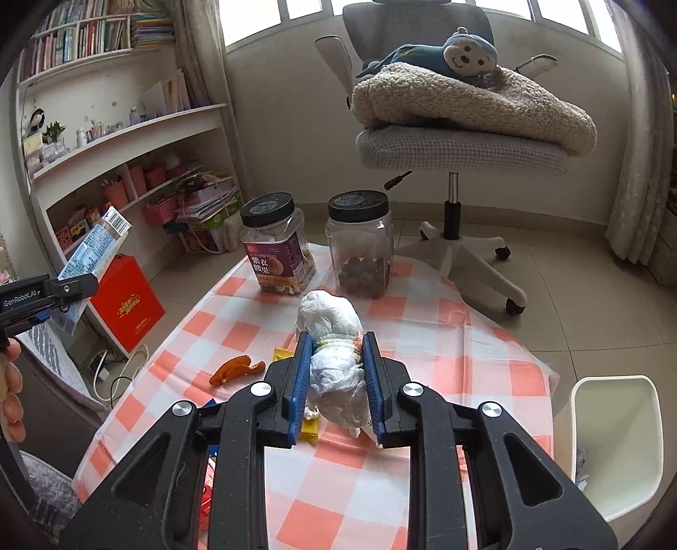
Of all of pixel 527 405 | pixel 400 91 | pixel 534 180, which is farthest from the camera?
pixel 534 180

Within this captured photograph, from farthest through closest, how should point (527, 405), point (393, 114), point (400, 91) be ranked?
point (393, 114) > point (400, 91) > point (527, 405)

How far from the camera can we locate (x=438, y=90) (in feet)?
1.123

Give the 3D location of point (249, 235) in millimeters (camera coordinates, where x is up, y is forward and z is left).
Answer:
(70, 417, 150)

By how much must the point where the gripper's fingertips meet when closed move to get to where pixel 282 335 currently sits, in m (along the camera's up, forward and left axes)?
(-0.057, 0.275, 0.091)

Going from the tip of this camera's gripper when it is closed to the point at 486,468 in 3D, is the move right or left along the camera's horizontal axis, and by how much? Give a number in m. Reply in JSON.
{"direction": "right", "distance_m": 0.037}

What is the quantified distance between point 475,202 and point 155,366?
1365mm

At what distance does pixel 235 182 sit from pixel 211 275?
21.09 inches

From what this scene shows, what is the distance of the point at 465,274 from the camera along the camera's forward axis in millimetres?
852

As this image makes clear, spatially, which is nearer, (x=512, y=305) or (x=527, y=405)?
(x=527, y=405)

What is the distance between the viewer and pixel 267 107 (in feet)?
3.575

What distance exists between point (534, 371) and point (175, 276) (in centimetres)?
145.9

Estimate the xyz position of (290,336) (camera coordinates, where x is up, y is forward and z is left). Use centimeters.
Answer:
(-9.3, 39.8, 7.7)

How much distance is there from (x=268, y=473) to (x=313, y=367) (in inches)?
9.09

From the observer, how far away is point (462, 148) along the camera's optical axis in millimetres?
366

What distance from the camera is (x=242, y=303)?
484 millimetres

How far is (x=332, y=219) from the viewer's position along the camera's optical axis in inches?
15.57

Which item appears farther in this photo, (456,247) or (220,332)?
(456,247)

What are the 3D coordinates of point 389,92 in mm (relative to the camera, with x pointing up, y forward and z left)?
(325, 370, -88)

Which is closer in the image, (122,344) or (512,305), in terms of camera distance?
(512,305)

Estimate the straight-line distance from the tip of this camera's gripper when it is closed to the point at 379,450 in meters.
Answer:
0.194

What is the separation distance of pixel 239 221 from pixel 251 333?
3.358ft

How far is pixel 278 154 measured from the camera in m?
1.241

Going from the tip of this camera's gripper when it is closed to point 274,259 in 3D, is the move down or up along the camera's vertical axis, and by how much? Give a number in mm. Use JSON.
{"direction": "up", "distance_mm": 66}

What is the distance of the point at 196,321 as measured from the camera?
460 mm

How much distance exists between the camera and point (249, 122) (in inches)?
45.48

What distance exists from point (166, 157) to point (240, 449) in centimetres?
149.1
